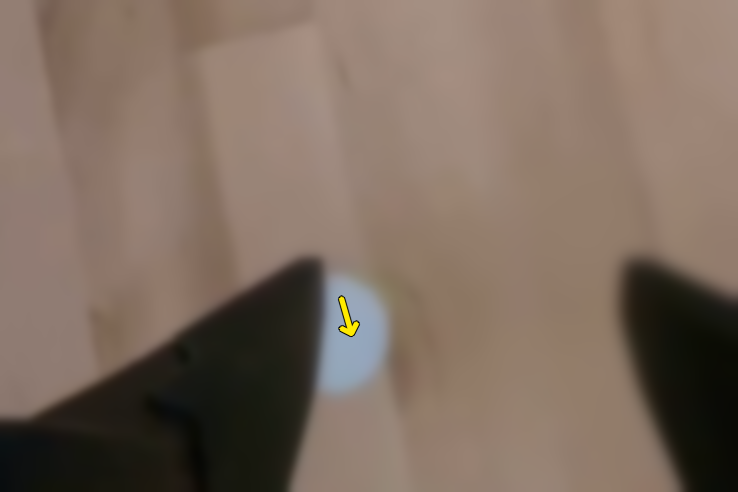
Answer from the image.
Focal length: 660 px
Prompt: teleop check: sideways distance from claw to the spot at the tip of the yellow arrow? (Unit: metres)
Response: 0.026 to the left

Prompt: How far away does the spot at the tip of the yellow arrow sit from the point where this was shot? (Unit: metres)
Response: 0.151

